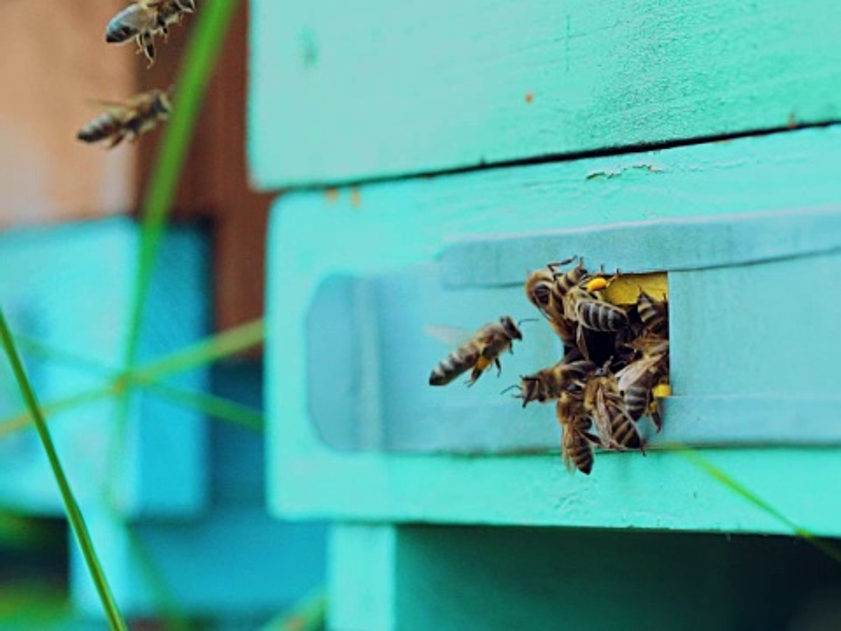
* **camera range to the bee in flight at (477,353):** 13.2in.
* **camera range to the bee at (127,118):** 15.8in.
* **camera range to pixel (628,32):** 13.0in.
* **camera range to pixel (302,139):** 14.9in.
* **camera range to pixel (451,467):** 14.0in.
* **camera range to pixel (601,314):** 12.4in.
